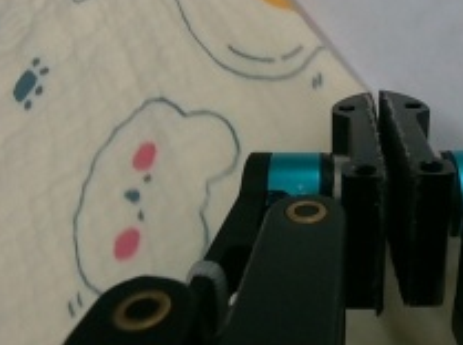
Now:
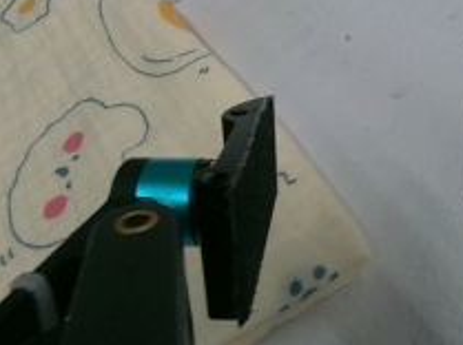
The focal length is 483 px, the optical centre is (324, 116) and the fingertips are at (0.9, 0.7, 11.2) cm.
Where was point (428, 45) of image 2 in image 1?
out of view
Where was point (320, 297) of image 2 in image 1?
out of view
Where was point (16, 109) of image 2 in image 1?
[79, 104]
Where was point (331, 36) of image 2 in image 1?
out of view
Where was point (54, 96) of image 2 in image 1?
[120, 88]
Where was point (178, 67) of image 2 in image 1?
[282, 73]
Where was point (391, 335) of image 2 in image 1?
out of view
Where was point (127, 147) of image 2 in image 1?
[212, 173]
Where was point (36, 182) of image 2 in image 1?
[104, 206]
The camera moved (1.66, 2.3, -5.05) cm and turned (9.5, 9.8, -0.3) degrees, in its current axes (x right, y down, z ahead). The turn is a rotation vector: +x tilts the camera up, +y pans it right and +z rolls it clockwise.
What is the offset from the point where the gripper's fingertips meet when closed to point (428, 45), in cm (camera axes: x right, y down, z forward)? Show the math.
Same point in image 1: out of view, so can't triangulate
Estimated depth ≈ 16.7 cm
Right of the camera = (x - centre x) × depth / focal length = (428 - 324) × 16.7 / 483 = 3.6 cm
Down from the camera = (y - centre y) × depth / focal length = (45 - 116) × 16.7 / 483 = -2.5 cm
From the fingertips = (right, down, depth) - fingertips = (3.6, -2.5, 16.7) - (0.9, 0.7, 11.2) = (2.7, -3.2, 5.5) cm
Would closing now pinch that exact spot? no
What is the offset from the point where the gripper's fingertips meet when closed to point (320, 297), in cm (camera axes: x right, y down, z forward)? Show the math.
Same point in image 1: out of view, so can't triangulate
Estimated depth ≈ 12.7 cm
Right of the camera = (x - centre x) × depth / focal length = (320 - 324) × 12.7 / 483 = -0.1 cm
Down from the camera = (y - centre y) × depth / focal length = (297 - 116) × 12.7 / 483 = 4.8 cm
From the fingertips = (right, down, depth) - fingertips = (-0.1, 4.8, 12.7) - (0.9, 0.7, 11.2) = (-1.0, 4.1, 1.5) cm
Would closing now pinch that exact spot? no
